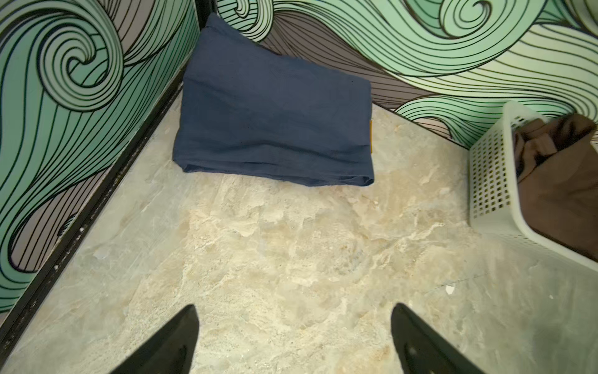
What about the white perforated basket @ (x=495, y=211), within 0.2 meters of the jaw tips?
no
